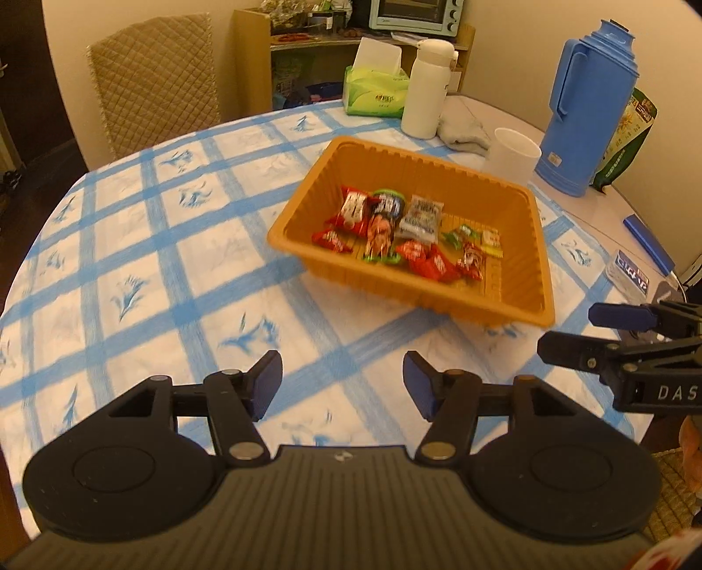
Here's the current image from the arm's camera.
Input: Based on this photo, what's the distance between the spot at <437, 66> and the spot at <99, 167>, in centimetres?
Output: That's roughly 136.8 cm.
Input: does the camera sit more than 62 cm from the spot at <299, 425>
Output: No.
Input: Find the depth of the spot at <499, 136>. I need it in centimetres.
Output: Roughly 44.2 cm.
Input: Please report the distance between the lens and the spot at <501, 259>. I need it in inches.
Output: The camera is 14.8 in from the spot at <501, 259>.
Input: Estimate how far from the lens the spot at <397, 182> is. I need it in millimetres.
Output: Roughly 414 mm.
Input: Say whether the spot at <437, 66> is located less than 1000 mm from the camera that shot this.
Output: Yes.
